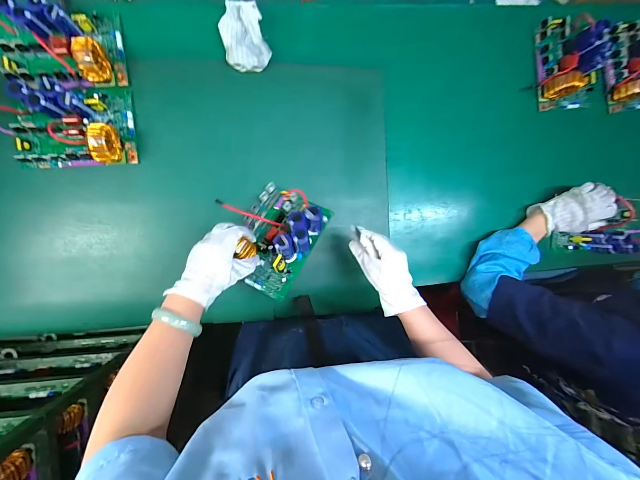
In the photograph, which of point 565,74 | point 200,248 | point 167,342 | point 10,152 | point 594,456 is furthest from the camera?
point 565,74

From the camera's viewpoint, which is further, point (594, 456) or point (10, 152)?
point (10, 152)

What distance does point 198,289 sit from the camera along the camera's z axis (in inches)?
16.91

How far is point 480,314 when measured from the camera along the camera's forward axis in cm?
61.3

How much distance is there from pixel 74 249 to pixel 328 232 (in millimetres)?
499

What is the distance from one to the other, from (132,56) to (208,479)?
2.219 feet

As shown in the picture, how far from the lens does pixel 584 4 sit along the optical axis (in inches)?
24.93

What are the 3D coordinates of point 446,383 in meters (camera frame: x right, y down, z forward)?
(0.120, 0.137, 0.286)

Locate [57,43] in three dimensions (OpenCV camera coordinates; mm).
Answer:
(-464, -347, 522)

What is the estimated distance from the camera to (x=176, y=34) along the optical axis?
56.7cm

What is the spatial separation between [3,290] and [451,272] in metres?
0.875

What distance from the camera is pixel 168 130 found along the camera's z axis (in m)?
0.574

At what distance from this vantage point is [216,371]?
66.7 cm

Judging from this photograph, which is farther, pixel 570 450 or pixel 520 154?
pixel 520 154

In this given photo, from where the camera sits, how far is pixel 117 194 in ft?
1.833

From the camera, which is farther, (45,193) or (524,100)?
(524,100)

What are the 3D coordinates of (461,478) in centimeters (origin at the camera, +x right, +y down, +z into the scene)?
(10.6, 17.8, 22.4)

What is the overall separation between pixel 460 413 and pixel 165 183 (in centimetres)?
59.3

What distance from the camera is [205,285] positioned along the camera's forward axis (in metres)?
0.434

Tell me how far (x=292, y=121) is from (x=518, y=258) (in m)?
0.533

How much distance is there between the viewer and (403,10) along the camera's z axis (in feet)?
2.129

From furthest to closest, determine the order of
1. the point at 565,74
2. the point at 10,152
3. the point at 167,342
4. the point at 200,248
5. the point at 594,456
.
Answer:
the point at 565,74 > the point at 10,152 > the point at 200,248 > the point at 167,342 > the point at 594,456

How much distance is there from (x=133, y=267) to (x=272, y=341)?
0.316 meters
